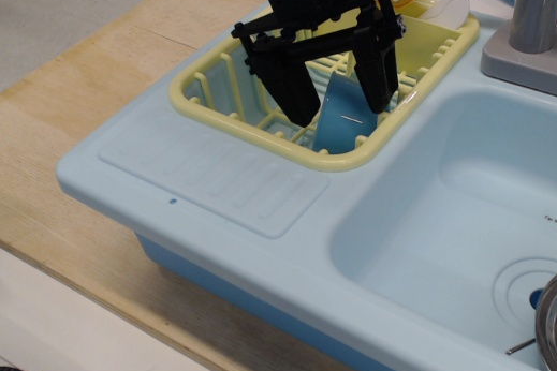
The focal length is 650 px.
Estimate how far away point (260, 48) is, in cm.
38.7
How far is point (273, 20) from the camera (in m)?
0.373
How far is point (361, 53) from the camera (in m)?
0.355
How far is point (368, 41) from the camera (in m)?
0.350
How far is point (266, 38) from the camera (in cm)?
39.0
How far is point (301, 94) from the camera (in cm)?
40.7
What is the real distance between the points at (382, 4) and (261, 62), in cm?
8.2
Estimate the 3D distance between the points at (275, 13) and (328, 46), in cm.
3.5
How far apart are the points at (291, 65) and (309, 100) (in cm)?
2.6
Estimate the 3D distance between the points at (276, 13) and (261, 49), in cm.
2.9
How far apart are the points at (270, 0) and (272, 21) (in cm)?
1.4
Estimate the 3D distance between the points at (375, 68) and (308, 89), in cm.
7.0
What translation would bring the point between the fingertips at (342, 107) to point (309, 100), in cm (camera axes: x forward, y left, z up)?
1.6, 2.1, 0.7
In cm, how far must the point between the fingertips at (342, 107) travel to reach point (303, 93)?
2.9
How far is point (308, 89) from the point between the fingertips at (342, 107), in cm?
3.0
